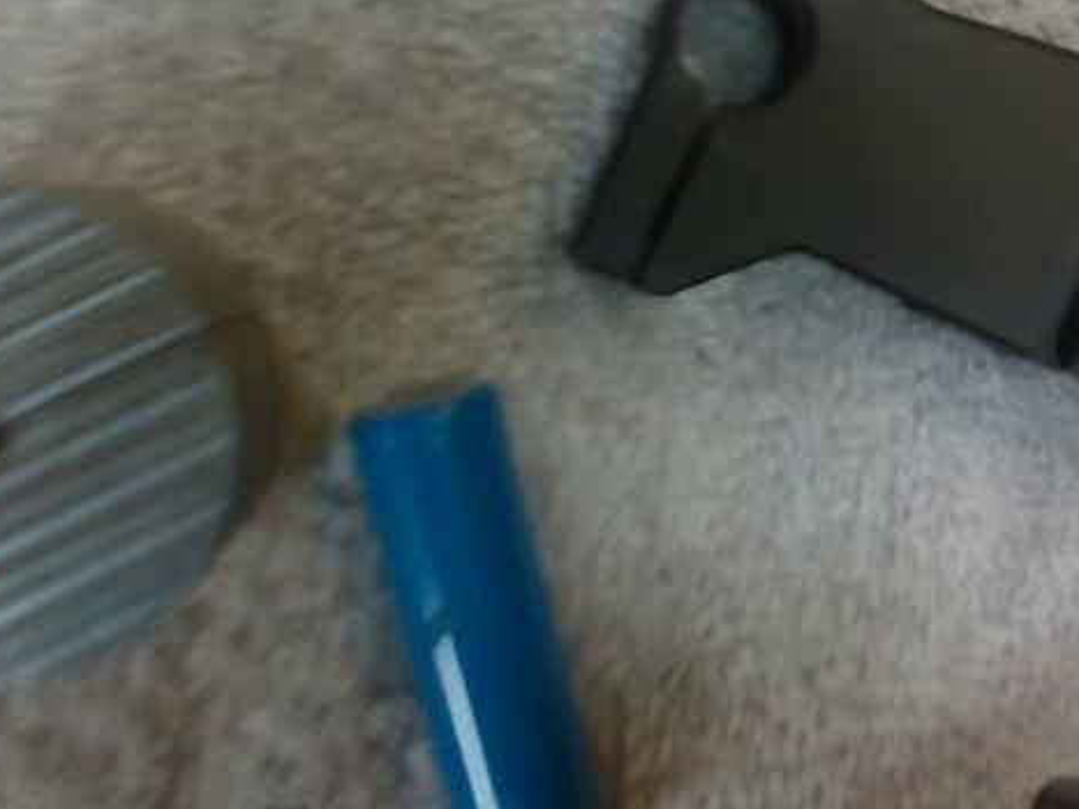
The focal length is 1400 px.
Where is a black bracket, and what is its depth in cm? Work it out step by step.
Location: (980, 167)
Edge pixels: (962, 323), (1041, 43)
Size in pixels = sqrt((1041 - 962)^2 + (323 - 43)^2) = 291 px
Actual size: about 3.2 cm
Distance = focal length * actual size / size in pixels = 1400 * 3.2 / 291 = 15.4 cm
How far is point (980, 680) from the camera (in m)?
0.18
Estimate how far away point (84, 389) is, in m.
0.14
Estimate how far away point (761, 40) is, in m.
0.16
